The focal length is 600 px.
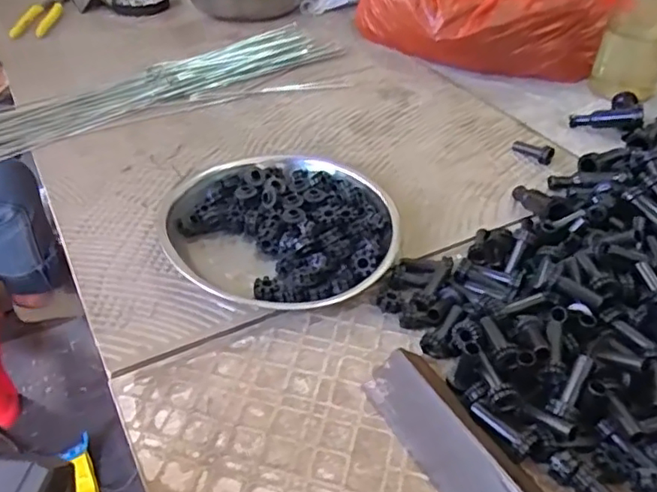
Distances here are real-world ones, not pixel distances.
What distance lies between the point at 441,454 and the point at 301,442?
8.0cm

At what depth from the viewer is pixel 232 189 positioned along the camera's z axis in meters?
0.516

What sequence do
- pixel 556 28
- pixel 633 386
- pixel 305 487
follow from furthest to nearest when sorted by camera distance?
pixel 556 28 > pixel 633 386 > pixel 305 487

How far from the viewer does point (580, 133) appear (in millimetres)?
656

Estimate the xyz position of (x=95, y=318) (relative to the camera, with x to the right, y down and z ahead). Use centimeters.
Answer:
(-16.9, 5.2, 42.4)

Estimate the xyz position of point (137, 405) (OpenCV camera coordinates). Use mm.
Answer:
(-120, 100, 371)

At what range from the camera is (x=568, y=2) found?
70.9 centimetres

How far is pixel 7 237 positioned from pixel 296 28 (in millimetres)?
624

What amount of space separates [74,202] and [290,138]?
0.227 m

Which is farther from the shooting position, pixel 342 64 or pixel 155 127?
pixel 342 64

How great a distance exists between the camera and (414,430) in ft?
1.183

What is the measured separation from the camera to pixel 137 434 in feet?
1.164

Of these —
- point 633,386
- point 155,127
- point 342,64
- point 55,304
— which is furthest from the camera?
point 55,304

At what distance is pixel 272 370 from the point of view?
39.8cm

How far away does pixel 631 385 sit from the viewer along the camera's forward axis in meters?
0.381

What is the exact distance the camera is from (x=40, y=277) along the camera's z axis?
3.651 ft

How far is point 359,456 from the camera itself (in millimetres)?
354

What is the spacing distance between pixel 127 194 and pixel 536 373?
0.368m

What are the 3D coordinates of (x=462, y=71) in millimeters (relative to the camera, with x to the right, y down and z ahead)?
(160, -212, 740)

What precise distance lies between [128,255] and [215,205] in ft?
0.273

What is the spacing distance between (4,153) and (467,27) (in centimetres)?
53.7

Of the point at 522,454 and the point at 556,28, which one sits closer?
the point at 522,454

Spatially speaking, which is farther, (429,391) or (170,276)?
(170,276)
